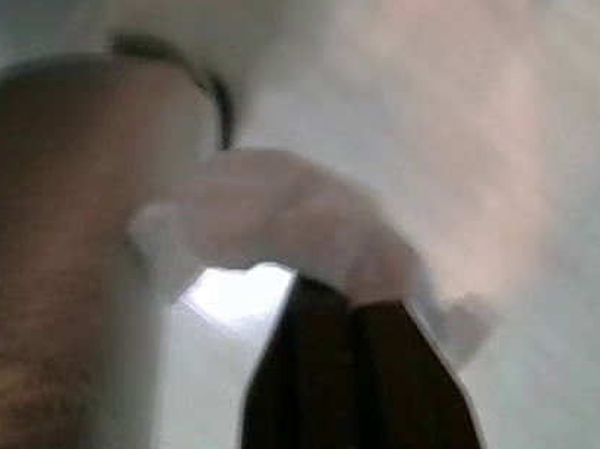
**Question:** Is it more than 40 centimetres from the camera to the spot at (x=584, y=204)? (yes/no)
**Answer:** yes

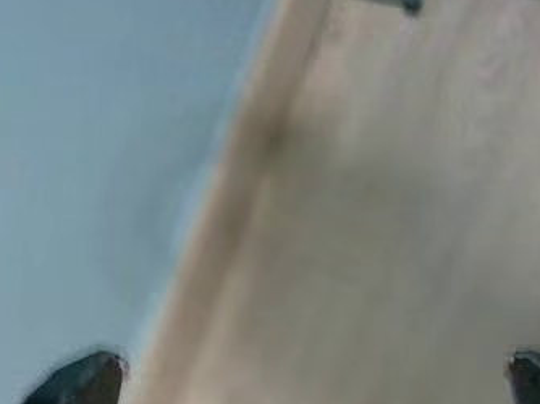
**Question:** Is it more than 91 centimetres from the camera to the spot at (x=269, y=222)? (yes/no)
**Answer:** no

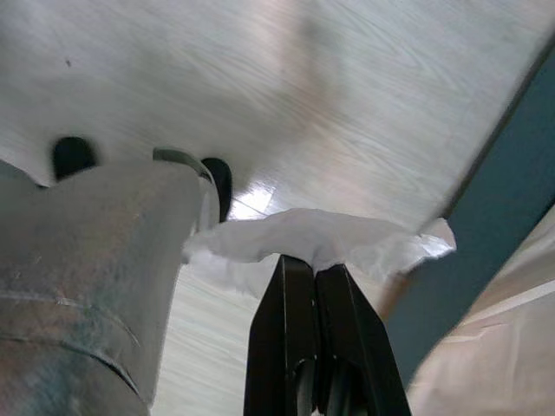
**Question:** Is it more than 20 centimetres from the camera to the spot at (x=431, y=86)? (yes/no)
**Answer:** yes

